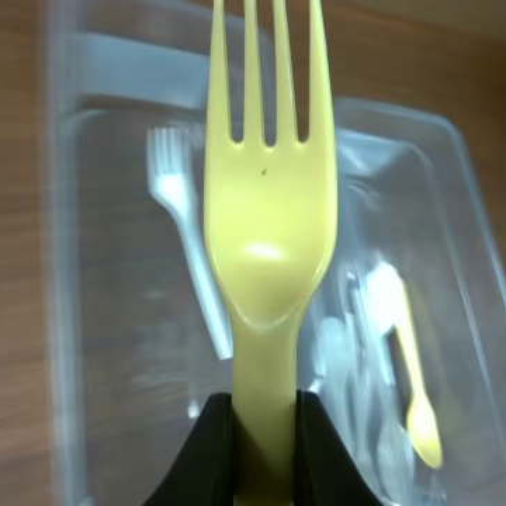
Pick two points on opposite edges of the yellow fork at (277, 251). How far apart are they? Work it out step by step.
Physical size ≈ 2.6 cm
Opposite edges: (208, 251), (332, 251)
Apparent size = 332 - 208 = 124 px
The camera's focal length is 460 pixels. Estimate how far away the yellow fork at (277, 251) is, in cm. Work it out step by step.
Distance from the camera = focal length × physical size / apparent size = 460 × 2.6 / 124 = 9.6 cm
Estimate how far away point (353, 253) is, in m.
0.401
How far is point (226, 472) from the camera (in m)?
0.073
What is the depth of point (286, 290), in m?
0.093
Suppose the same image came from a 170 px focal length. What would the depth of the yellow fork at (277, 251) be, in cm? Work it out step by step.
Distance from the camera = focal length × physical size / apparent size = 170 × 2.6 / 124 = 3.6 cm
